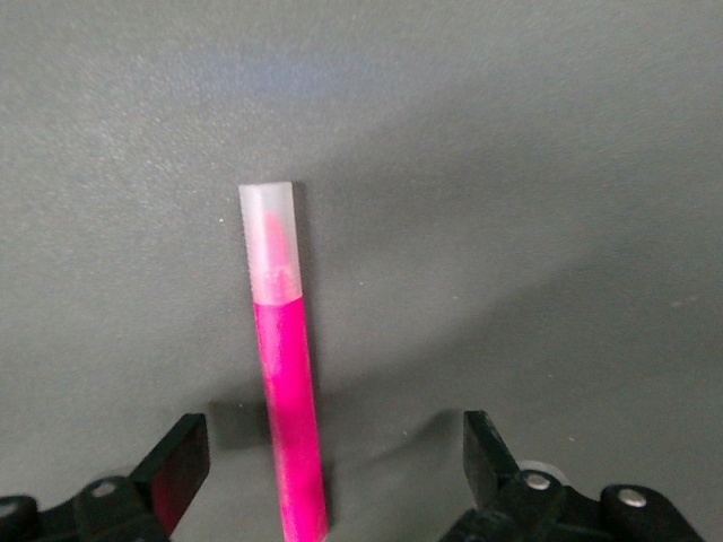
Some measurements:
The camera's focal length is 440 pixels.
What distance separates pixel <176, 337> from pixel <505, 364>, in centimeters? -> Roughly 11.4 cm
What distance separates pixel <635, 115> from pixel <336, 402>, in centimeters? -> Roughly 13.6 cm
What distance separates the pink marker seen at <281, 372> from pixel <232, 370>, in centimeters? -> Roughly 2.2 cm
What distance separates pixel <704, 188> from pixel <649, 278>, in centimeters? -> Roughly 3.3 cm
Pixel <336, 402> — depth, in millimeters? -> Roughly 156 mm
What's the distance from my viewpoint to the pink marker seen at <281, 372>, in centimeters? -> Roughly 14.1 cm
